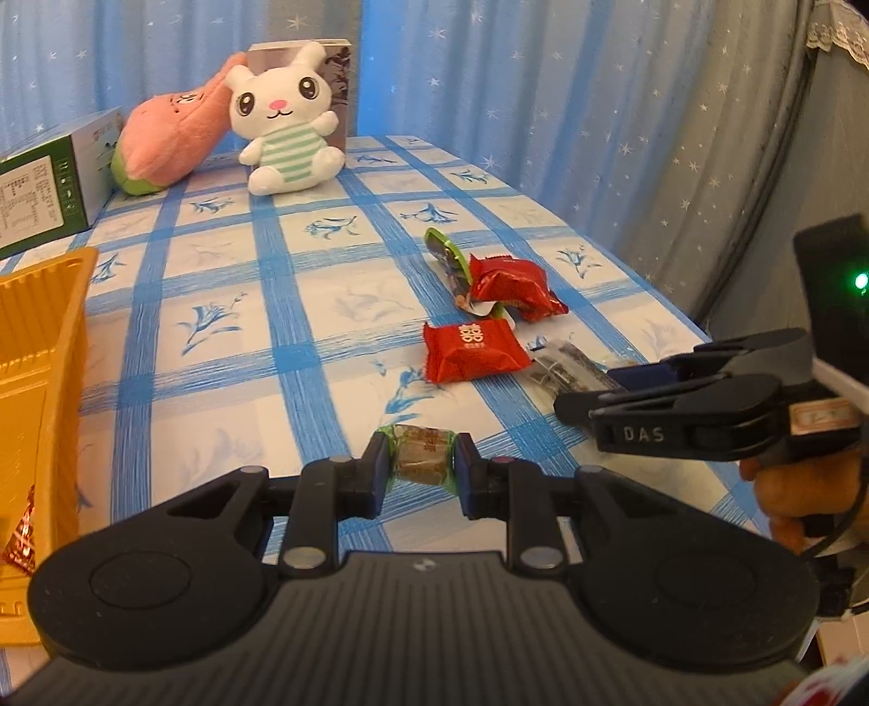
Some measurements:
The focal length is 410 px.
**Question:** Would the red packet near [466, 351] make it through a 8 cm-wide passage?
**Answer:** Yes

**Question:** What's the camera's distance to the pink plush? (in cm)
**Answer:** 39.3 cm

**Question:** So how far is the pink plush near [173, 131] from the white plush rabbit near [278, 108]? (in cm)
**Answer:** 15.7 cm

